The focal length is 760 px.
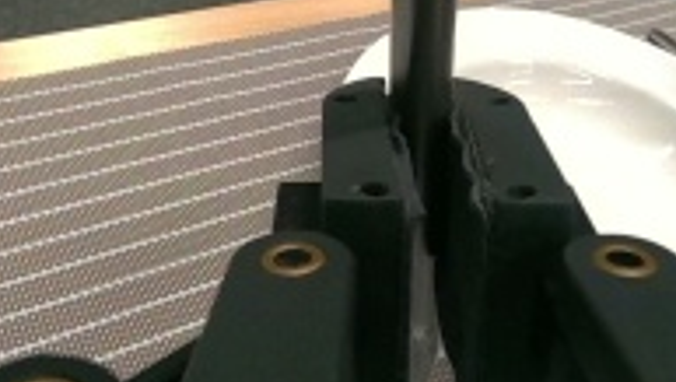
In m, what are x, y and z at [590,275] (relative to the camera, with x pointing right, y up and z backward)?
(0.024, -0.008, -0.073)

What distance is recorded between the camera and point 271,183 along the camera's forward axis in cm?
30.0

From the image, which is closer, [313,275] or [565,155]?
[313,275]

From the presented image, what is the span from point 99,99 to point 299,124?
3.26 inches

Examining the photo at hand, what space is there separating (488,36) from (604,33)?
0.06 metres

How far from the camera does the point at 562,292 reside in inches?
2.99

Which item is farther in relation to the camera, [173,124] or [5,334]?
[173,124]

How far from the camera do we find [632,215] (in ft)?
1.03

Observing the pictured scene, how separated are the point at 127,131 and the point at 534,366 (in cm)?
24.9

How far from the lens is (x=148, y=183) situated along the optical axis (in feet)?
0.95

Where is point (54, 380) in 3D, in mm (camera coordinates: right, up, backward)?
(-23, -16, -64)

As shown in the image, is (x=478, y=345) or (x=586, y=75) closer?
(x=478, y=345)

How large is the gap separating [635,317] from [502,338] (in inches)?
0.81

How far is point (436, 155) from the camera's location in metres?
0.10

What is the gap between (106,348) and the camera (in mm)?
239

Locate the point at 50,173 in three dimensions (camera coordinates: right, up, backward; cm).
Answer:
(-10.6, 0.7, -28.5)

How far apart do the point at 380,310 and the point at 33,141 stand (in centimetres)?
24.4

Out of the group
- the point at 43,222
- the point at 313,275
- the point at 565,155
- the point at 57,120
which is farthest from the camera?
the point at 565,155

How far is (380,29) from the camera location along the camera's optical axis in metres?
0.39

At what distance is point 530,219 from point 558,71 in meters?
0.28

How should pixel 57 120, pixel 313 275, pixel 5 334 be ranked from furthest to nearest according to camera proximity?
1. pixel 57 120
2. pixel 5 334
3. pixel 313 275

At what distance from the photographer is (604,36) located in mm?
359

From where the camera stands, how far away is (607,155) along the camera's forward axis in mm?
336
